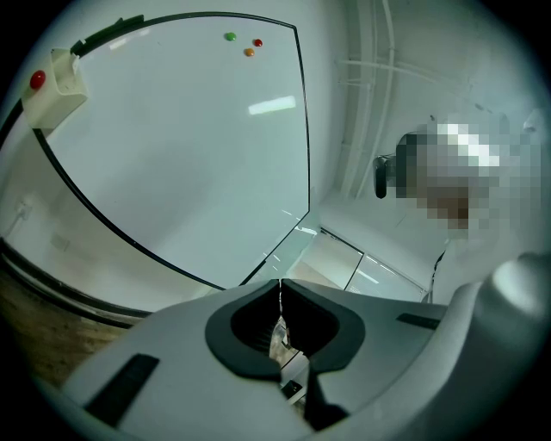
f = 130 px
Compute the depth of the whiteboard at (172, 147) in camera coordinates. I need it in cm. 25.8 centimeters.
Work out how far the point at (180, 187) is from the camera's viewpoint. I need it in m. 0.323 meters.
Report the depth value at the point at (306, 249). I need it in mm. 2439 millimeters.
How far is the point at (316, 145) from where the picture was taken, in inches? 59.0 inches.
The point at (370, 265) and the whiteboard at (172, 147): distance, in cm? 297.2 centimeters.
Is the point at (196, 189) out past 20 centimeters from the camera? Yep.
